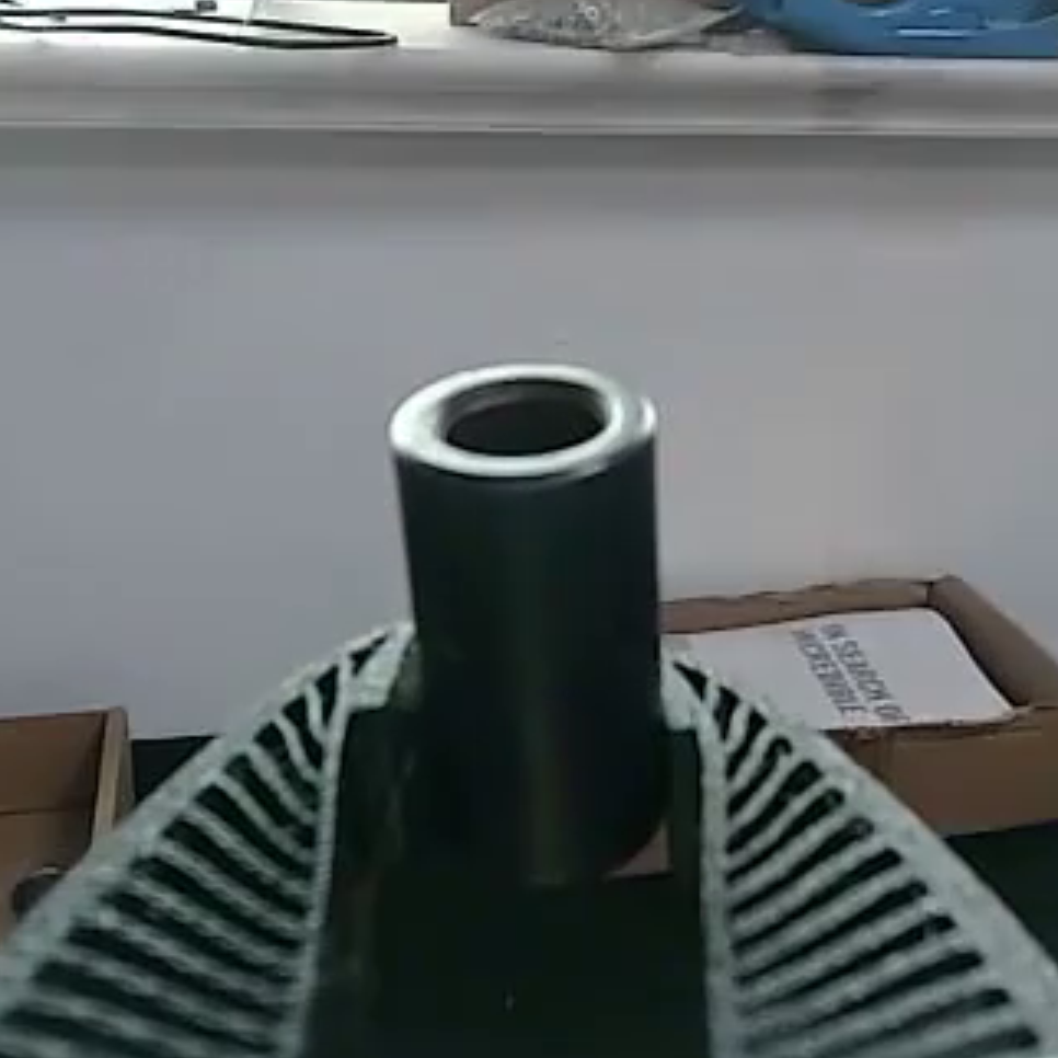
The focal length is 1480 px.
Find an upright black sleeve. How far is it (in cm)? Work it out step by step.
Location: (520, 533)
Opposite edges: (520, 365), (533, 881)
Apparent span = sqrt((533 - 520)^2 + (881 - 365)^2) = 516 px
Actual span: about 4.3 cm
Distance = focal length * actual span / apparent span = 1480 * 4.3 / 516 = 12.3 cm
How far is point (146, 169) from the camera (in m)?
0.527
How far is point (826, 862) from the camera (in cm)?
10.3
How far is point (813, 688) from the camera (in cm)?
54.1
